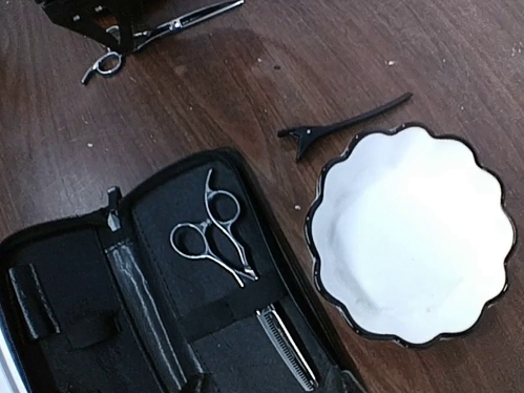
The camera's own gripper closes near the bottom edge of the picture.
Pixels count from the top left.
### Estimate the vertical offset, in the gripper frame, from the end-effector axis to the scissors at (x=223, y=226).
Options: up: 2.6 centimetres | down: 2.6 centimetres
down: 2.6 centimetres

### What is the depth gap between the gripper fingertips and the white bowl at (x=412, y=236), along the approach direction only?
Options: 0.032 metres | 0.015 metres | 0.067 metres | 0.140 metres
0.140 metres

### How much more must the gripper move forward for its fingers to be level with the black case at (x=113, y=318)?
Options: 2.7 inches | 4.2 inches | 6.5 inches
4.2 inches

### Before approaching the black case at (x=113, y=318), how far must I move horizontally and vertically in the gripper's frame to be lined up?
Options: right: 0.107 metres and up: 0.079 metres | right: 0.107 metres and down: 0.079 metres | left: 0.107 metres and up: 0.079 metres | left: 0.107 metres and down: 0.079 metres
left: 0.107 metres and down: 0.079 metres

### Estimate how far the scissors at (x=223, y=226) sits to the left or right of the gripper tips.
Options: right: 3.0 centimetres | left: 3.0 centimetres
left: 3.0 centimetres

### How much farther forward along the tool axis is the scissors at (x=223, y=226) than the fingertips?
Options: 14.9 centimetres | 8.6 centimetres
14.9 centimetres

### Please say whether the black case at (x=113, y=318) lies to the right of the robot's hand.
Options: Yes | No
No

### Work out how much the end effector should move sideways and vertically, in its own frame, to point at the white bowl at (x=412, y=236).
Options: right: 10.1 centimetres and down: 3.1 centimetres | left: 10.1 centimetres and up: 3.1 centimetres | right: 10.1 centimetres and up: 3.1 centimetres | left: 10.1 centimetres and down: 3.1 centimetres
right: 10.1 centimetres and down: 3.1 centimetres

